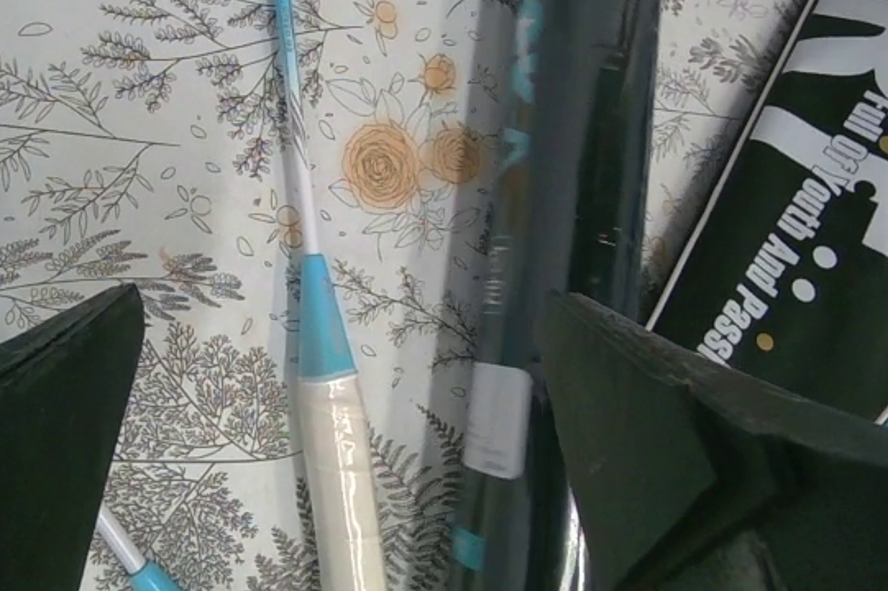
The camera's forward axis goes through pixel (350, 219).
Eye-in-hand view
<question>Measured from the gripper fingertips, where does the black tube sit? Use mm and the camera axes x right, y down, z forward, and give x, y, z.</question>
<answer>[95, -29, 149]</answer>
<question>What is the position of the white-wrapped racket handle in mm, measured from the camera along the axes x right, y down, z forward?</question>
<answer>[-8, 68, 265]</answer>
